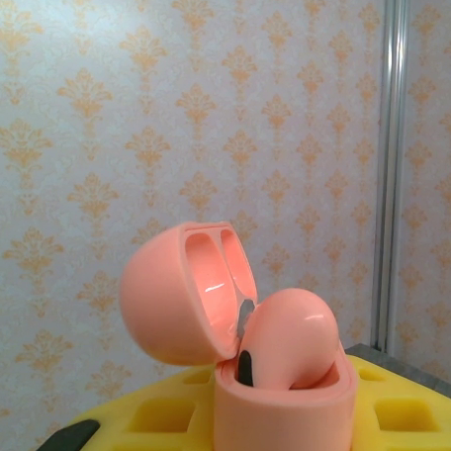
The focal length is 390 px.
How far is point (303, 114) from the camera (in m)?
0.664
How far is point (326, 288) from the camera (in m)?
0.761
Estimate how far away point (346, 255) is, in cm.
78.3
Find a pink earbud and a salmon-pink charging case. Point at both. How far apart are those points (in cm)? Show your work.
Pink earbud: at (291, 342), depth ≈ 6.0 cm
Salmon-pink charging case: at (187, 283), depth ≈ 5.5 cm
Offset in the image plane ≈ 1.8 cm
Depth offset = 6.0 - 5.5 = 0.5 cm
Straight-line distance = sqrt(offset in the image plane^2 + depth offset^2) = sqrt(1.8^2 + 0.5^2) = 1.9 cm
